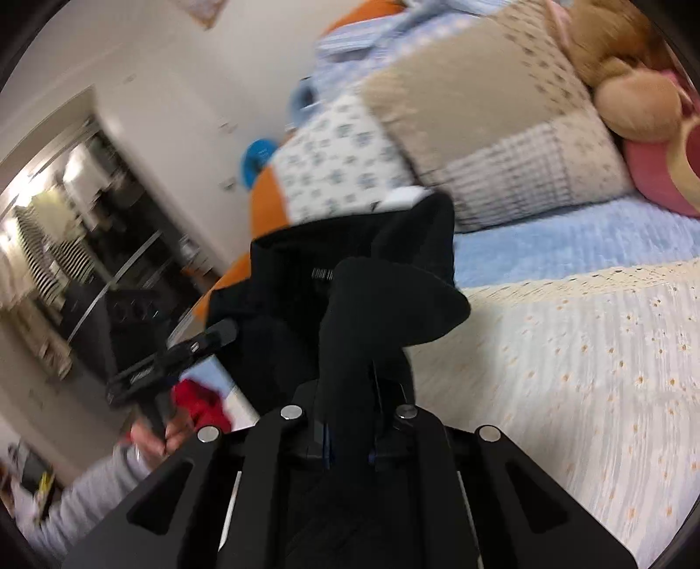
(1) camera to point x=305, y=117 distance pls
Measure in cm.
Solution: 85 cm
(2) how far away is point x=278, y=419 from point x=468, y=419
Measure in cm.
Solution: 22 cm
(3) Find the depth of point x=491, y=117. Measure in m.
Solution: 0.29 m
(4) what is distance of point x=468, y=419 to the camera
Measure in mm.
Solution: 217 mm
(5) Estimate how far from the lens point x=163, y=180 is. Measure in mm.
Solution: 1118 mm
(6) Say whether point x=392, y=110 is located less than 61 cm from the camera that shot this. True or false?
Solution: true
